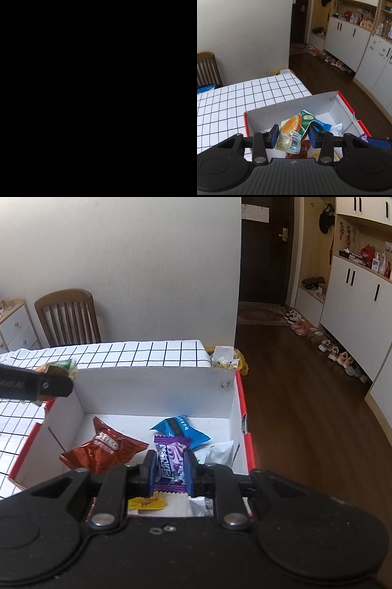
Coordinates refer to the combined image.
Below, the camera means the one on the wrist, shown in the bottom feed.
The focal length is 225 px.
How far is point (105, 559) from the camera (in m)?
0.041
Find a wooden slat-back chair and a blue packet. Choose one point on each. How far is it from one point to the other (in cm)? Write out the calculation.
Wooden slat-back chair: pixel (68, 317), depth ~ 113.5 cm
Blue packet: pixel (181, 429), depth ~ 31.6 cm
Offset across the image ~ 80.5 cm
Depth offset = 113.5 - 31.6 = 81.9 cm
Straight-line distance = sqrt(offset across the image**2 + depth offset**2) = sqrt(80.5**2 + 81.9**2) = 114.8 cm
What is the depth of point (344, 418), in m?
1.221
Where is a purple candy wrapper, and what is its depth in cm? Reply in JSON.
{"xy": [170, 463], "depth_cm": 12.8}
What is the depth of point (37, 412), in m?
0.417
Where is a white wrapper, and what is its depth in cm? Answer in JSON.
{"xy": [217, 452], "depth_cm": 29.2}
